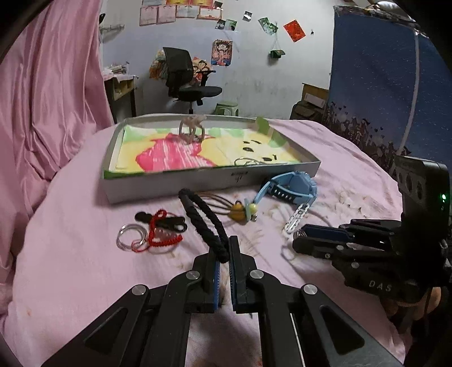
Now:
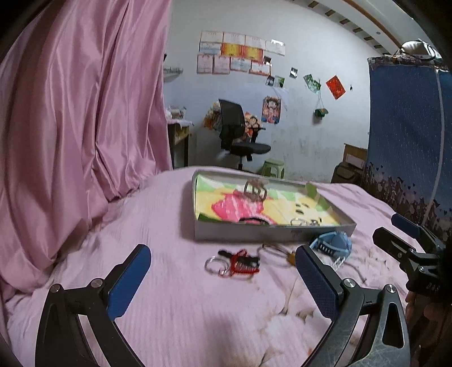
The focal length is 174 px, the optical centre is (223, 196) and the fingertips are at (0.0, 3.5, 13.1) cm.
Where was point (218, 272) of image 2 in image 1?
[131, 245]
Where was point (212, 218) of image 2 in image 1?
[123, 174]
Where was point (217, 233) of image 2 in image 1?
[133, 190]
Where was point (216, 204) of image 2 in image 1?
[142, 154]
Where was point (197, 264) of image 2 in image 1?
[108, 237]
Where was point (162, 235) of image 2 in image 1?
[73, 206]
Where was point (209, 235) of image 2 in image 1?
[123, 195]
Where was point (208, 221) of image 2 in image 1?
[116, 178]
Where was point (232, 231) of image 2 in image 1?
[153, 186]
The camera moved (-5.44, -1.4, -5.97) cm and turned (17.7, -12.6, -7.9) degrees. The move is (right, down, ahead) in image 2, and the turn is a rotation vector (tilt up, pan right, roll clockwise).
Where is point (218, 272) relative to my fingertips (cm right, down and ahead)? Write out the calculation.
In image 1: (131, 245)
Lens distortion: too large to triangulate
Estimated depth ≈ 19.2 cm
Right of the camera ≈ -0.6 cm
Down from the camera ≈ 8.9 cm
From the fingertips = (right, down, depth) - fingertips = (-0.6, 8.9, 19.2) - (0.0, 3.5, 13.1) = (-0.6, 5.4, 6.1) cm
Would closing now pinch that exact spot? no
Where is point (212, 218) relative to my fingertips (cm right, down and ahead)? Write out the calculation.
In image 1: (123, 174)
Lens distortion: too large to triangulate
Estimated depth ≈ 23.8 cm
Right of the camera = (x - centre x) · depth / focal length = (212 - 223) · 23.8 / 174 = -1.5 cm
Down from the camera = (y - centre y) · depth / focal length = (218 - 196) · 23.8 / 174 = 3.0 cm
From the fingertips = (right, down, depth) - fingertips = (-1.5, 3.0, 23.8) - (0.0, 3.5, 13.1) = (-1.5, -0.5, 10.7) cm
Would closing now pinch that exact spot? no
